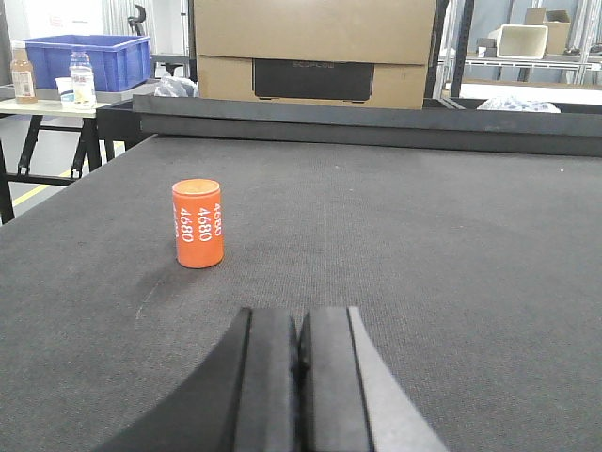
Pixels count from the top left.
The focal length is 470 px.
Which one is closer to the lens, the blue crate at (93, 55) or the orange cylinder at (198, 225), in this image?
Going with the orange cylinder.
